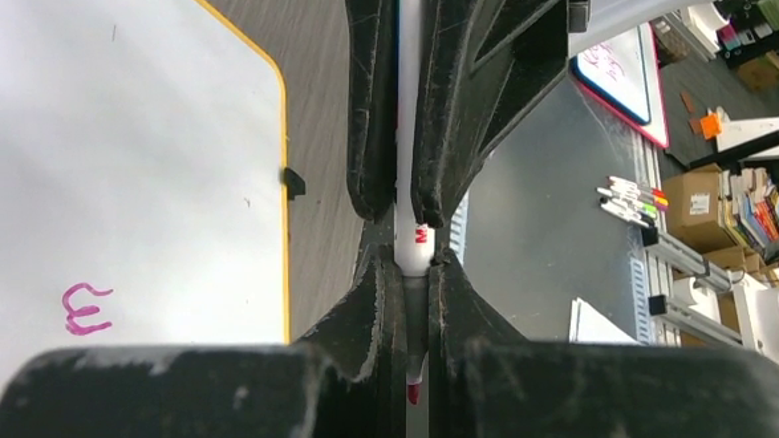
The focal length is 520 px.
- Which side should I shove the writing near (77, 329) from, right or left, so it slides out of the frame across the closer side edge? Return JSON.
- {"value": "right"}
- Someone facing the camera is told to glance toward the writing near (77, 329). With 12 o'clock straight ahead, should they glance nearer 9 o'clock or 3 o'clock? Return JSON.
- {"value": "3 o'clock"}
